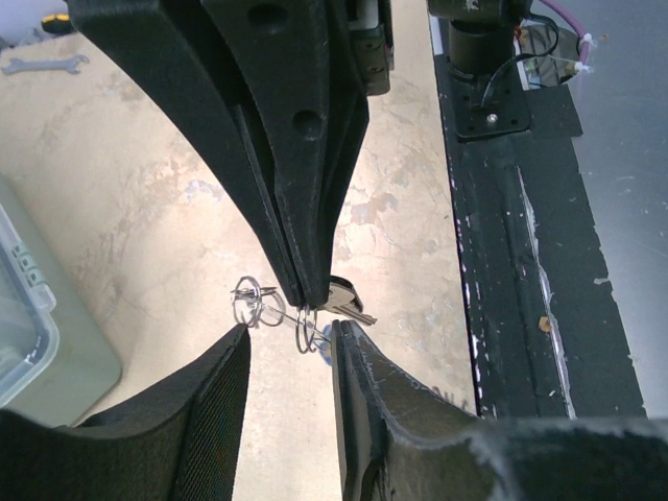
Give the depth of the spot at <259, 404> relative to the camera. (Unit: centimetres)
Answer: about 38.3 centimetres
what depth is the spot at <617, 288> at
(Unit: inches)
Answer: about 14.0 inches
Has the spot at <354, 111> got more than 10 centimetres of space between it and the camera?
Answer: yes
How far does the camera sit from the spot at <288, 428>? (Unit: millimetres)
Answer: about 369 millimetres
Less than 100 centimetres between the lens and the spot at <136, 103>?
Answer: yes
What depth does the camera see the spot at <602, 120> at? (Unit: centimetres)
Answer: about 42.3 centimetres
